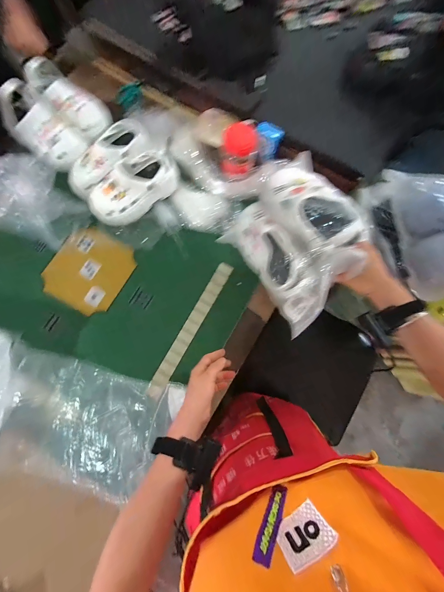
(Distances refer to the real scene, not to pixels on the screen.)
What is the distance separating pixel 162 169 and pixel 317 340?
808 mm

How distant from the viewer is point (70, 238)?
0.675 meters

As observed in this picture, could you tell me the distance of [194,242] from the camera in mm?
706

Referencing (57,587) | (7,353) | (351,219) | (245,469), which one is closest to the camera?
(245,469)

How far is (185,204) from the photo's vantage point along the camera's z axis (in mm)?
717

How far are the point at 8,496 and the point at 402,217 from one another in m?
1.183

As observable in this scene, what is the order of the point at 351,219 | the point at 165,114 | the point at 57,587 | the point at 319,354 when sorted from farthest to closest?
the point at 319,354
the point at 165,114
the point at 57,587
the point at 351,219

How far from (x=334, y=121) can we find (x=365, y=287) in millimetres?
730

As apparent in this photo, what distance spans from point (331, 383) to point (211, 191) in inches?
32.35

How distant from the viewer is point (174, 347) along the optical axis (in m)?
0.638

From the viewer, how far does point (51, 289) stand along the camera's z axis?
0.646 m

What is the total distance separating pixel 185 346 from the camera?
0.644 metres

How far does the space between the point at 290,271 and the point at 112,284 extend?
0.555m

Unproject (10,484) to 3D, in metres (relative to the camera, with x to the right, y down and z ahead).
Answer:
(-0.525, 0.468, 0.590)

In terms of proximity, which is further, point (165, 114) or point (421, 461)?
point (421, 461)

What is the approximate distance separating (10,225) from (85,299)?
316 millimetres

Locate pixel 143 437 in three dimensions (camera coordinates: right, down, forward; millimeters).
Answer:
(-191, 347, 581)

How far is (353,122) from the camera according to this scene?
2.625ft

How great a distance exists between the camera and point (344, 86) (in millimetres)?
759

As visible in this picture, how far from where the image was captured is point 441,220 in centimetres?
48.0

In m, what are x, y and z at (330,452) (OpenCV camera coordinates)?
(0.207, 0.299, 0.454)

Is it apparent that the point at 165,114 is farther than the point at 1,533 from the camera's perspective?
Yes

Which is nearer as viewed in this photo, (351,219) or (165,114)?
(351,219)
